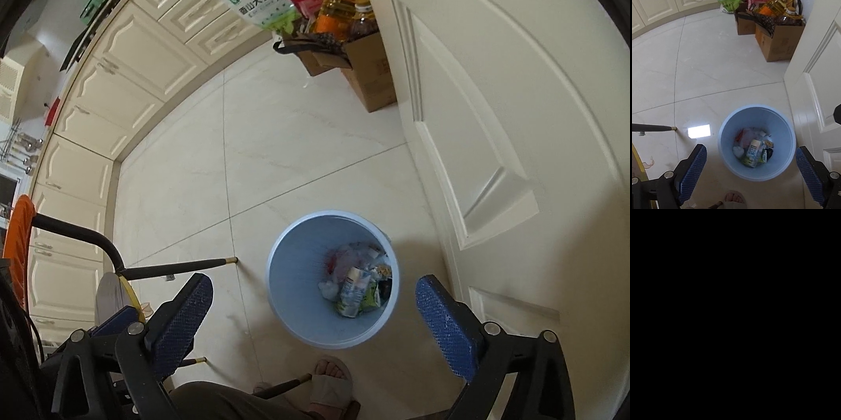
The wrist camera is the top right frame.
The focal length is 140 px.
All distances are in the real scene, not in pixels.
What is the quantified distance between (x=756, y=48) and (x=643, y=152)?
98.8 cm

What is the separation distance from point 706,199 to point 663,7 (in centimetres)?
150.5

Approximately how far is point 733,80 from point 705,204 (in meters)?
0.714

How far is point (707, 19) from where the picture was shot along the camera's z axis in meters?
1.040

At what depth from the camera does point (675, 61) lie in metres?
0.901

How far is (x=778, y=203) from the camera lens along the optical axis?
1.840ft

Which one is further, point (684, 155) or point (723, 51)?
point (723, 51)

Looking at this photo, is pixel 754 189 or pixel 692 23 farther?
pixel 692 23

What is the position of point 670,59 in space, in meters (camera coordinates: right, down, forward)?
(-0.492, -0.334, 0.914)

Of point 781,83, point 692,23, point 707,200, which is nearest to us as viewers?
point 707,200

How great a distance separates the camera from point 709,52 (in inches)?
35.30

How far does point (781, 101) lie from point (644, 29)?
1471 mm

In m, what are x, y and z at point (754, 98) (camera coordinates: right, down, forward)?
(0.098, -0.030, 0.758)

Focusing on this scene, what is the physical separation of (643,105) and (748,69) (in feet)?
2.416

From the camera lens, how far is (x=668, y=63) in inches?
35.46

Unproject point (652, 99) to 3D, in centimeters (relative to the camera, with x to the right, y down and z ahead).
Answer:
(-56.0, -3.5, 81.0)

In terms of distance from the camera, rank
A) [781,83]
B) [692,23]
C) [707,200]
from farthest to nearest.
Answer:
[692,23] > [781,83] > [707,200]

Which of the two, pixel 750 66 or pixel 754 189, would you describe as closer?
pixel 754 189

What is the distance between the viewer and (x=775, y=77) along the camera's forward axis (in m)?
0.796

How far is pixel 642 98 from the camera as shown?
2.697 feet

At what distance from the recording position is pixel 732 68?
2.747 ft

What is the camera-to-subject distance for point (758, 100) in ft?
2.475

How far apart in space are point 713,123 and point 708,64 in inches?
15.30
